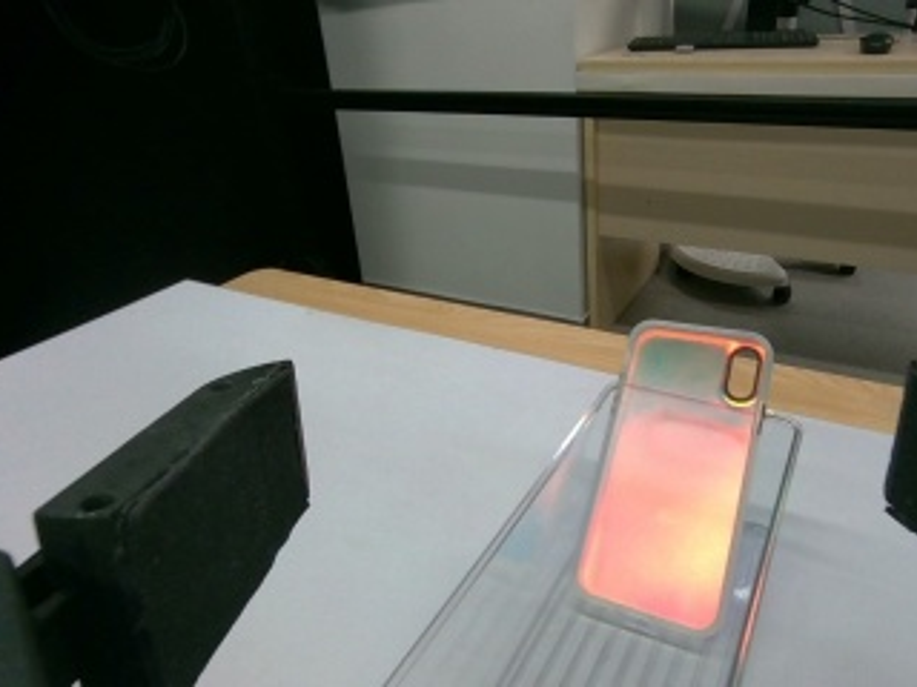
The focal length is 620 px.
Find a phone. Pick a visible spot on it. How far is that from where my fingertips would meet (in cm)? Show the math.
Where the fingertips would meet: at (589, 379), depth ≈ 11.2 cm
Phone: at (666, 519), depth ≈ 29.5 cm
Ahead = object depth − fingertip depth = 29.5 − 11.2 = 18.3 cm
Right of the fingertips ≈ 5.1 cm
Down from the fingertips ≈ 7.8 cm
Total distance = √(ahead² + right² + down²) = √(18.3² + 5.1² + 7.8²) = 20.5 cm
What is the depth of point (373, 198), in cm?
181.3
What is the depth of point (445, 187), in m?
1.684
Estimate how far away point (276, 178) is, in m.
1.493
